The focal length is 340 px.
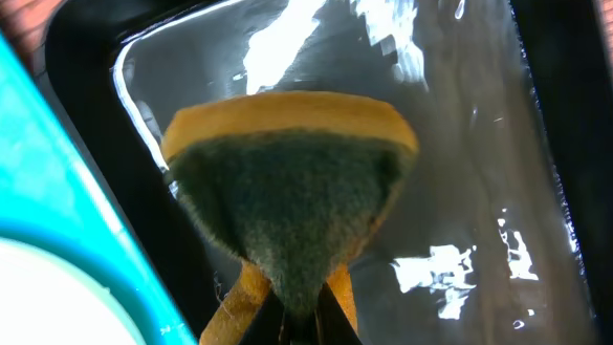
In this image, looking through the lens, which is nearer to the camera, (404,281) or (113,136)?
(113,136)

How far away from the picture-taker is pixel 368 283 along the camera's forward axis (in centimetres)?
17.7

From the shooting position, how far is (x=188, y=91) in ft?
0.502

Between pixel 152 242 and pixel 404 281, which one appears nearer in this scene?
pixel 152 242

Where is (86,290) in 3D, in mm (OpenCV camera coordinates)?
(-111, 60, 167)

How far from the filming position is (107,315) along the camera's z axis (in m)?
0.170

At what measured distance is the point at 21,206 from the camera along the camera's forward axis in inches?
6.28

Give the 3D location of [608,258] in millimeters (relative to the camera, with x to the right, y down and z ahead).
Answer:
(140, 40, 160)

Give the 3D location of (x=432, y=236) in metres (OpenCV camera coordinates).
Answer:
(0.064, 0.032, 0.174)

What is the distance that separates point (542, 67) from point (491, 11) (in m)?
0.035

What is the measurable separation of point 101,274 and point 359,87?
0.157 m

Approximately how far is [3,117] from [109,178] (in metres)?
0.067

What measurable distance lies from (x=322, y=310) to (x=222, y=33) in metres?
0.125

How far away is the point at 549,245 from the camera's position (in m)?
0.179

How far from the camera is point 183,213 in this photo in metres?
0.165

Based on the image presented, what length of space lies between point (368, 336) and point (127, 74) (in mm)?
177

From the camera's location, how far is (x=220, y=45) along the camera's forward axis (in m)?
0.150

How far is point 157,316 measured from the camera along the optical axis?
6.78 inches

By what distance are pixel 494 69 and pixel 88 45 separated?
176mm

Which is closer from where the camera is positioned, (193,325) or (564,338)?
(193,325)

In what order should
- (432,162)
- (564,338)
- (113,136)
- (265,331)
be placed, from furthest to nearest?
(564,338)
(432,162)
(113,136)
(265,331)

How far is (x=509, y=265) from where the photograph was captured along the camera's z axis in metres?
0.180

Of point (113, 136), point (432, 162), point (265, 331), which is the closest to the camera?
point (265, 331)
